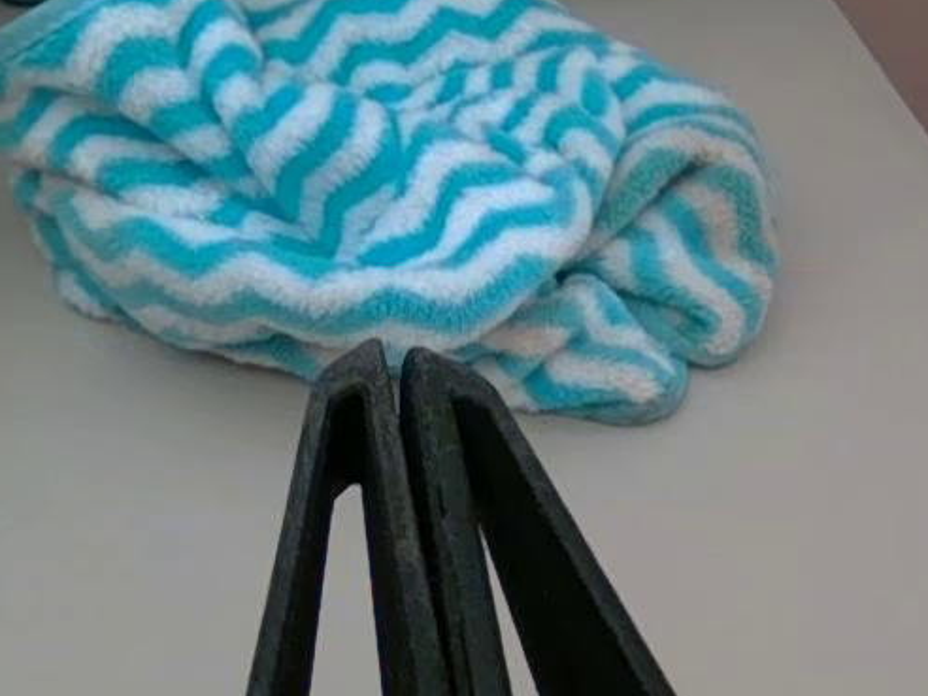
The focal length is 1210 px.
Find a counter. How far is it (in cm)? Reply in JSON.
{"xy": [51, 596], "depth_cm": 32.0}
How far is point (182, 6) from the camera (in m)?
0.298
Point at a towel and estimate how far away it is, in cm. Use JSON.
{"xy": [372, 159], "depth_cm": 30.9}
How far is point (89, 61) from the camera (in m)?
0.300
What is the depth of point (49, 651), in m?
0.308
